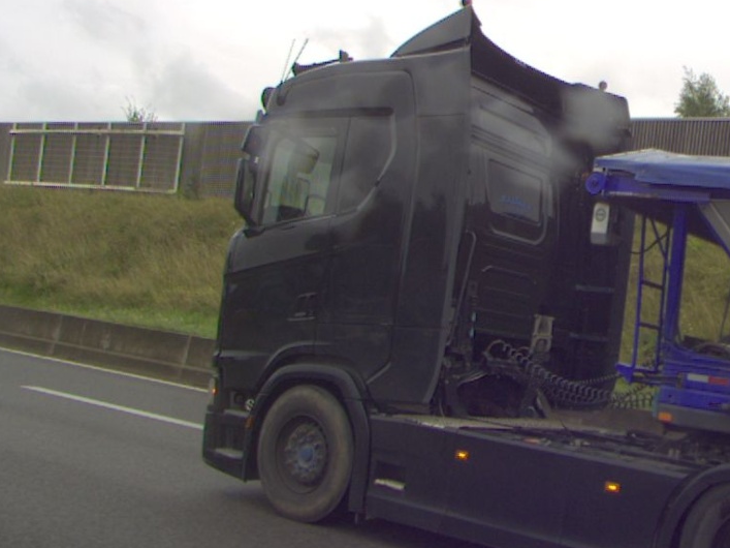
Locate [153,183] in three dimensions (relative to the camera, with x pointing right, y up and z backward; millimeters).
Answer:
(-7051, 2951, -38220)

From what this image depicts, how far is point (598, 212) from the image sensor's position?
22.5ft

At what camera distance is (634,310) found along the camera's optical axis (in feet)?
27.5

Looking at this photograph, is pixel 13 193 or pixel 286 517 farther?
pixel 13 193

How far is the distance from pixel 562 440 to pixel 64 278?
26.1 meters

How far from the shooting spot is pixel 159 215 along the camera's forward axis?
3373cm

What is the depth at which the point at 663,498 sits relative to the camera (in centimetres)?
588

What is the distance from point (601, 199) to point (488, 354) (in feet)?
6.21

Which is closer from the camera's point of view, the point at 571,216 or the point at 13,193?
the point at 571,216

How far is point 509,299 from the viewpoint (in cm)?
690

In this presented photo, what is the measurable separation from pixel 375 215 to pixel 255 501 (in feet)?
8.18

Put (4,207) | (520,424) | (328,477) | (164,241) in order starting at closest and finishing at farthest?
(520,424)
(328,477)
(164,241)
(4,207)

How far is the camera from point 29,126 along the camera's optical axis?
144 feet

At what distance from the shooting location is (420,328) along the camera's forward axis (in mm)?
7361

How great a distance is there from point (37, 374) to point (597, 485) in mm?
14774

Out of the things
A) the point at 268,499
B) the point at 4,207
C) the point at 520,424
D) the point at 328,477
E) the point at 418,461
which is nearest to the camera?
the point at 520,424

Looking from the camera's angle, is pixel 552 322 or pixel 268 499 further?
pixel 268 499

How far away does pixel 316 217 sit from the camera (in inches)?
319

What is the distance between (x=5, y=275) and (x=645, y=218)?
27.7 metres

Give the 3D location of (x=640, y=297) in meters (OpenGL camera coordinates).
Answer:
(2.38, -0.18, -8.62)

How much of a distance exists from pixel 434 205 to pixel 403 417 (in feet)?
4.95

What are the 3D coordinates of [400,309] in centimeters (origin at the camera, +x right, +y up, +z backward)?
(28, -25, -765)

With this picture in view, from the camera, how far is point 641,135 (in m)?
8.75
